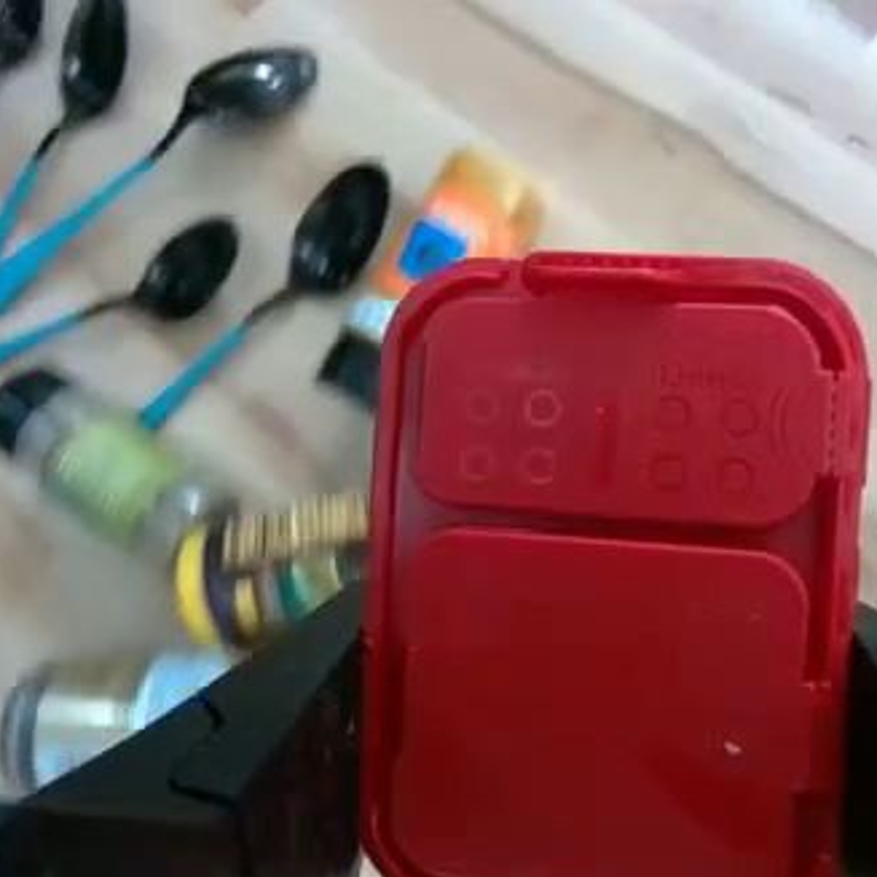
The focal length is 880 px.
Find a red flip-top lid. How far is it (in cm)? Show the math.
Position in the image: (607, 591)
Opposite edges: (369, 581), (850, 615)
Apparent size = √((850 − 369)² + (615 − 581)²) = 482 px
True size ≈ 4.6 cm
Distance from the camera = focal length × true size / apparent size = 880 × 4.6 / 482 = 8.4 cm
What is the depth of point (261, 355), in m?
0.394
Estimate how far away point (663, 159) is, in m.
0.383
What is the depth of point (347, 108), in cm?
41.4
